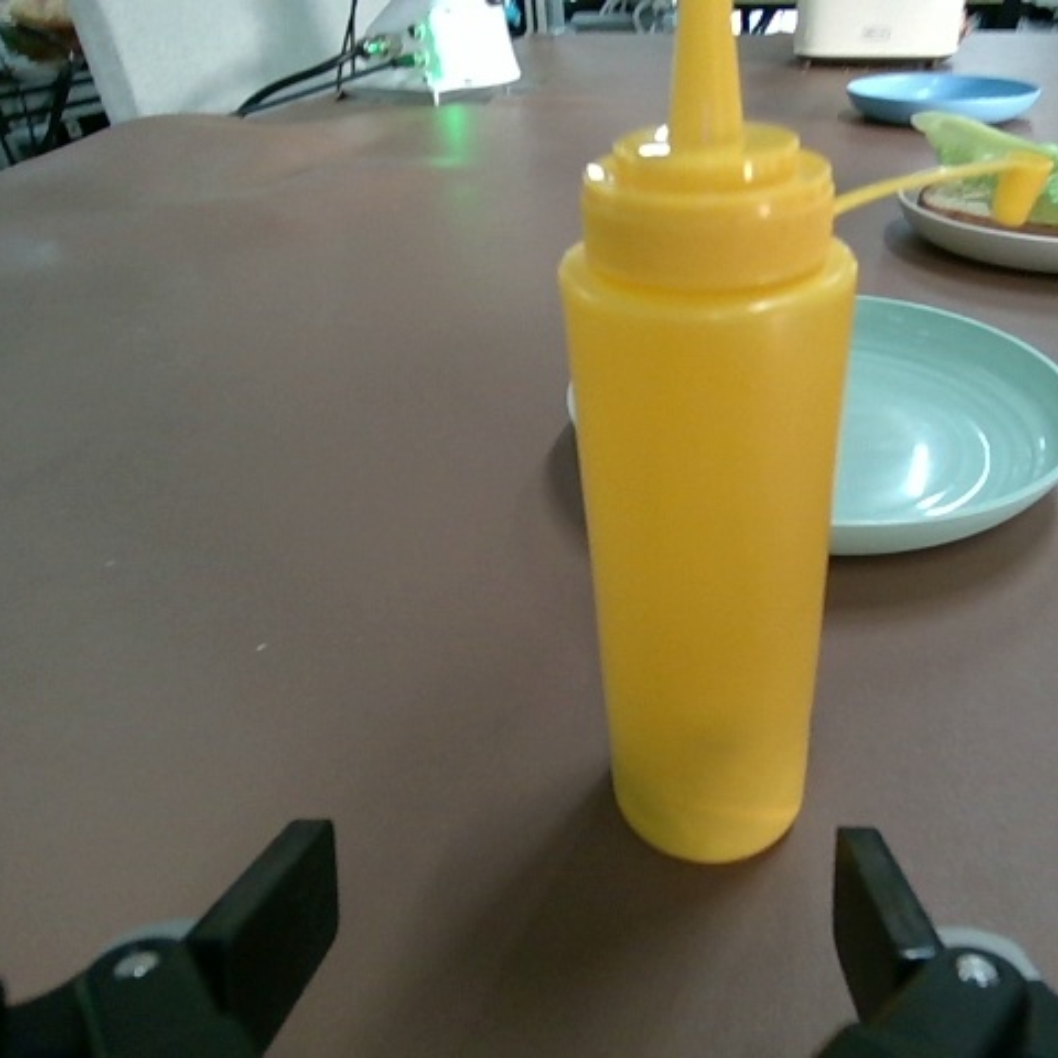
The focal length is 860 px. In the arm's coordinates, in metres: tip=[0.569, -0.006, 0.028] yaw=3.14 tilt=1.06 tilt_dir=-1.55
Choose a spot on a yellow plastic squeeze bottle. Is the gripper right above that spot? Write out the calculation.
Yellow plastic squeeze bottle: at (710, 276)
Where the gripper would land: (606, 934)
Offset right in the picture ≈ 0.024 m
Offset up in the picture ≈ 0.015 m
Picture right, in the arm's axes = (cos(yaw), sin(yaw)) = (cos(3.14), sin(3.14)) = (-1.000, 0.002)
Picture up, in the arm's axes = (-sin(yaw), cos(yaw)) = (-0.002, -1.000)
Move = offset right × picture right + offset up × picture up = 0.024 × (-1.000, 0.002) + 0.015 × (-0.002, -1.000) = (-0.024, -0.015) m
New position = tip + move = (0.569, -0.006) + (-0.024, -0.015) = (0.545, -0.021) m
Distance to move = √((-0.024)² + (-0.015)²) = 0.028 m
Lined up (within 0.02 m)? 0.028 ≥ 0.02, so no
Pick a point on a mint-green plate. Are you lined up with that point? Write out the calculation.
Mint-green plate: at (964, 428)
Where the gripper would land: (606, 934)
Offset right in the picture ≈ 0.140 m
Offset up in the picture ≈ 0.200 m
Picture right, in the arm's axes = (cos(yaw), sin(yaw)) = (cos(3.14), sin(3.14)) = (-1.000, 0.002)
Picture up, in the arm's axes = (-sin(yaw), cos(yaw)) = (-0.002, -1.000)
Move = offset right × picture right + offset up × picture up = 0.140 × (-1.000, 0.002) + 0.200 × (-0.002, -1.000) = (-0.140, -0.200) m
New position = tip + move = (0.569, -0.006) + (-0.140, -0.200) = (0.429, -0.206) m
Distance to move = √((-0.140)² + (-0.200)²) = 0.244 m
Lined up (within 0.02 m)? 0.244 ≥ 0.02, so no
